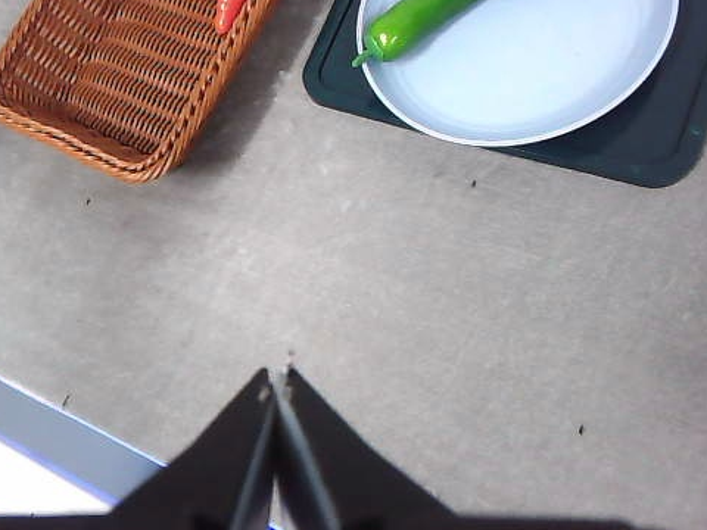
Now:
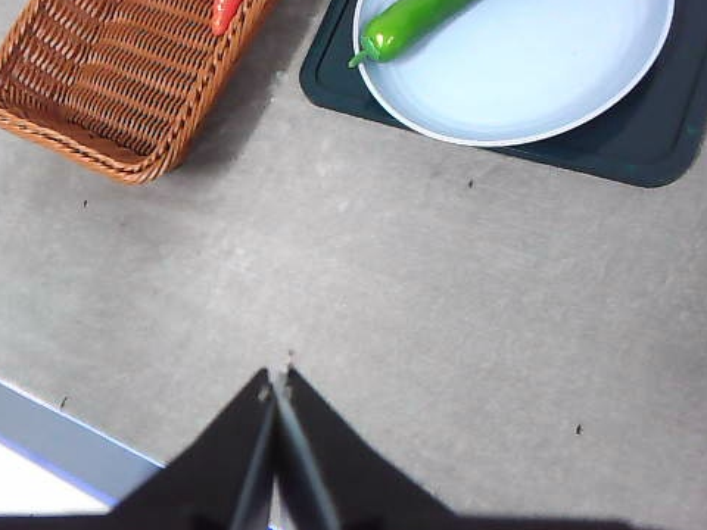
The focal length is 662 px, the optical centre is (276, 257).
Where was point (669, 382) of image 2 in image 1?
[672, 382]
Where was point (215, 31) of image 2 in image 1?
[219, 30]
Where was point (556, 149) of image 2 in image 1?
[559, 149]
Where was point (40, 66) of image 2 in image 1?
[43, 65]
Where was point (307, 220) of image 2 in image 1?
[309, 219]
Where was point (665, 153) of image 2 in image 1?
[668, 154]
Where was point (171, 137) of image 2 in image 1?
[174, 136]
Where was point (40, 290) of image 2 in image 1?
[42, 289]
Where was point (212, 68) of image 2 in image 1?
[216, 67]
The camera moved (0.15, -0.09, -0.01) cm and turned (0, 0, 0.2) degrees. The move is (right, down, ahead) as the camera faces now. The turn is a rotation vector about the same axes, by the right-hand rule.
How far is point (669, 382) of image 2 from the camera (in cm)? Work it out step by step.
Match in image 1: (672, 382)
Lens distortion: small
Without the rotation = (672, 382) rotated by (0, 0, -0.2) degrees = (672, 381)
Shift in x = 672 - 669 = 3 px, too small to triangulate
Estimated depth ≈ 37.2 cm
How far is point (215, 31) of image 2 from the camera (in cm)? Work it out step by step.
Match in image 1: (219, 30)
Lens distortion: small
Without the rotation = (219, 30) rotated by (0, 0, -0.2) degrees = (218, 30)
Shift in x = 218 - 215 = 3 px, too small to triangulate
Estimated depth ≈ 49.5 cm
